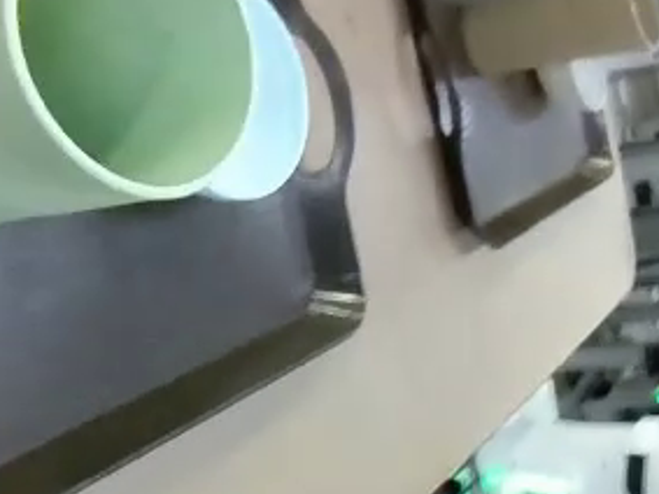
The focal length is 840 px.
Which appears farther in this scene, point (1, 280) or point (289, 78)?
point (289, 78)

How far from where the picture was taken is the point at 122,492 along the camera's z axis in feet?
1.28

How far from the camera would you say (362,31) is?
0.60 m

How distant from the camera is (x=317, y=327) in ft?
1.64

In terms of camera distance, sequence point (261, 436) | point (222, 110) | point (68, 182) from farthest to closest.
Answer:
1. point (261, 436)
2. point (222, 110)
3. point (68, 182)

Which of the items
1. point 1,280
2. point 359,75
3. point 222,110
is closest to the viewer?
point 222,110

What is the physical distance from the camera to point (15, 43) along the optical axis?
0.18 metres

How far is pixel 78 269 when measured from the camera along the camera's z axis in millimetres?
380

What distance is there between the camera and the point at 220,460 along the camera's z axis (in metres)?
0.45

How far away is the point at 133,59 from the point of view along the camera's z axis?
0.888 ft

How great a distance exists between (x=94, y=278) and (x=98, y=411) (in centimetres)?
6.2

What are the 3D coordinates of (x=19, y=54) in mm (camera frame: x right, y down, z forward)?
(-70, -45, 183)

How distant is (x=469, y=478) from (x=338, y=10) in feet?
1.95

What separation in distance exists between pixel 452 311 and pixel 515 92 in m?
0.26

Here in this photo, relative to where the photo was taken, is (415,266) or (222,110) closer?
(222,110)

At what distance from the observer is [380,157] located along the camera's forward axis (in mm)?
605

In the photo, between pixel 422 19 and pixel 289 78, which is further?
pixel 422 19

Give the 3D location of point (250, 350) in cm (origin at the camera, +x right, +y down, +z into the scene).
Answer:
(-4.3, 5.6, 46.0)

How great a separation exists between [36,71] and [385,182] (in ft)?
1.14

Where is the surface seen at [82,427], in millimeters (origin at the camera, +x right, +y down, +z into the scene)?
(-113, 81, 369)

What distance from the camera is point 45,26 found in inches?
10.91

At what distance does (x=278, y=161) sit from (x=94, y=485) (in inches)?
7.08

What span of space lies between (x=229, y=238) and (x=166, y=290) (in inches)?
2.22
